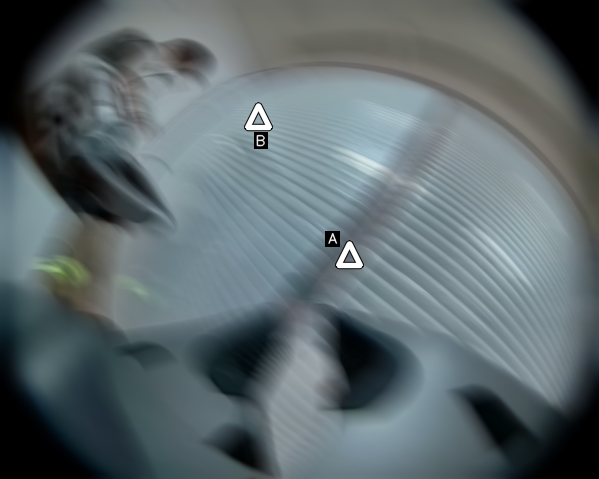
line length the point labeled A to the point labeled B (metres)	0.63
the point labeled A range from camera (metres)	0.18
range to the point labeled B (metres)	0.46
